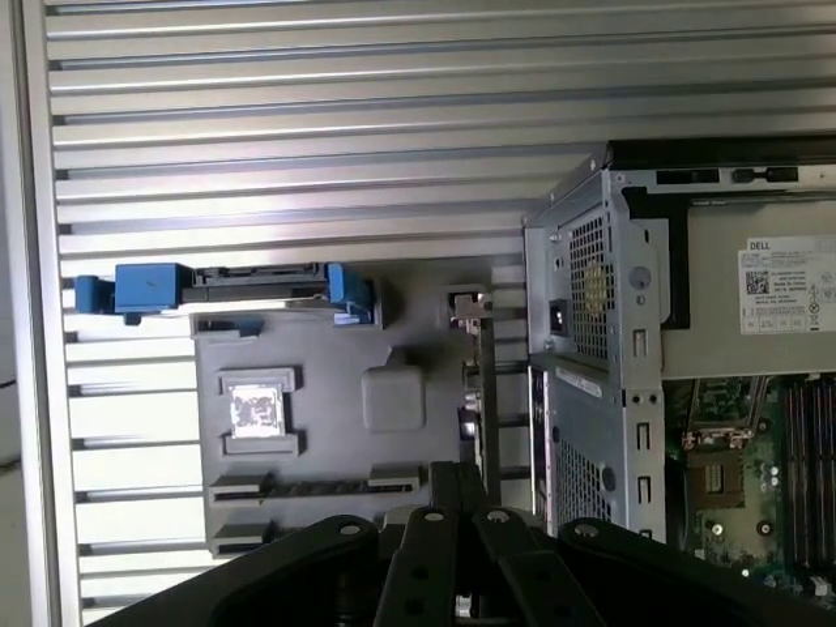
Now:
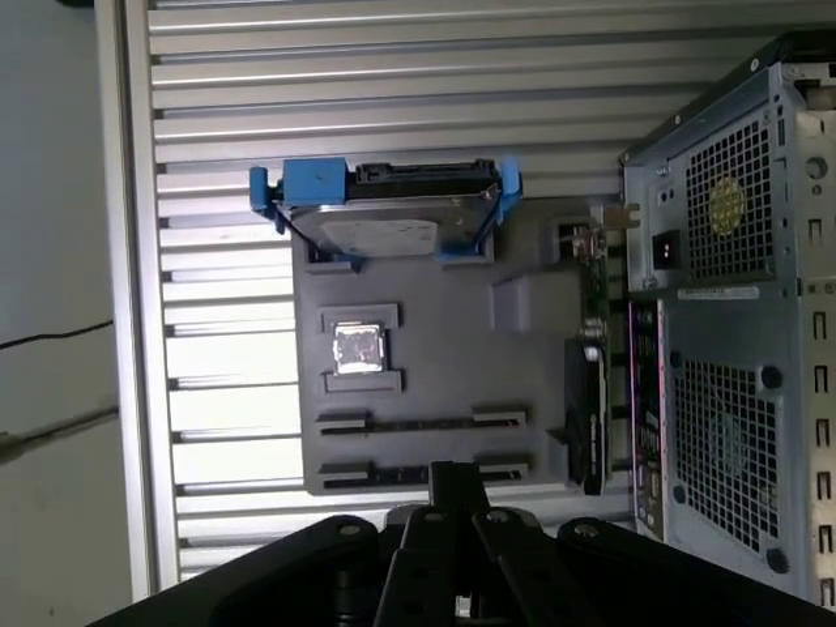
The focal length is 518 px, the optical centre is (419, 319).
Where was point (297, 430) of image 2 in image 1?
[199, 489]
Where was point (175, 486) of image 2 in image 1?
[79, 546]
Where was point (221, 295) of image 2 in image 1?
[124, 356]
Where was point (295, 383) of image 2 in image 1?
[198, 442]
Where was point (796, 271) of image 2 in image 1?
[620, 381]
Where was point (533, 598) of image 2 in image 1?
on the gripper
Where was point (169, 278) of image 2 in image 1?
[74, 339]
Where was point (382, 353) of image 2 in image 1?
[279, 416]
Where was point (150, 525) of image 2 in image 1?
[54, 585]
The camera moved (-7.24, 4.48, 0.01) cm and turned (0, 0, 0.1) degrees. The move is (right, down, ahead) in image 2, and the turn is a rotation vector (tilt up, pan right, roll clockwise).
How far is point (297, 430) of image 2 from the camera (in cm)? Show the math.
In image 1: (199, 489)
Lens distortion: small
With the camera's turn undone = (199, 489) rotated by (0, 0, -0.1) degrees = (199, 489)
Disparity in x = 199 - 297 = -98 px
Pixels from centre = 199 - 419 = -220 px
Depth = (focal length × move right - pixels from centre × move ahead) / disparity = (518 × (-7.24) - (-220) × 0.01) / (-98) = (-3750.32 - (-2.2)) / (-98) = -3748.12 / (-98) = 38.2 cm
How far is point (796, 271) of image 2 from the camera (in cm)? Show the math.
In image 1: (620, 381)
Lens distortion: small
With the camera's turn undone = (620, 381) rotated by (0, 0, -0.1) degrees = (620, 381)
Disparity in x = 620 - 796 = -176 px
Pixels from centre = 620 - 419 = 201 px
Depth = (focal length × move right - pixels from centre × move ahead) / disparity = (518 × (-7.24) - 201 × 0.01) / (-176) = (-3750.32 - 2.01) / (-176) = -3752.33 / (-176) = 21.3 cm
